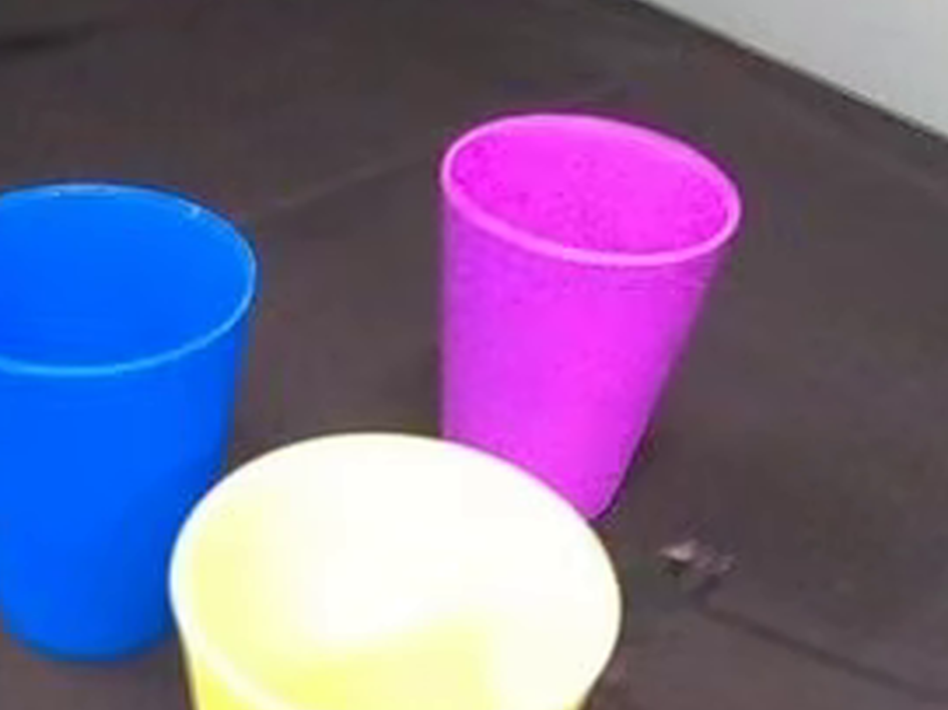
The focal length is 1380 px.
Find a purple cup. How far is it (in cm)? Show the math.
Pixel: (582, 302)
Edges: (442, 245), (682, 351)
Size in the image = sqrt((682 - 442)**2 + (351 - 245)**2) = 262 px
True size ~ 5.7 cm
Distance from the camera = focal length * true size / size in the image = 1380 * 5.7 / 262 = 30.0 cm
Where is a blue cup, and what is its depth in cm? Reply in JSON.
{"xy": [85, 407], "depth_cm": 23.3}
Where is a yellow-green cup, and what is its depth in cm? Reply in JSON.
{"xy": [383, 701], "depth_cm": 23.9}
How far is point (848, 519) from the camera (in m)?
0.345
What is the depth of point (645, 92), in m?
0.529
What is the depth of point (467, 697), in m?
0.234
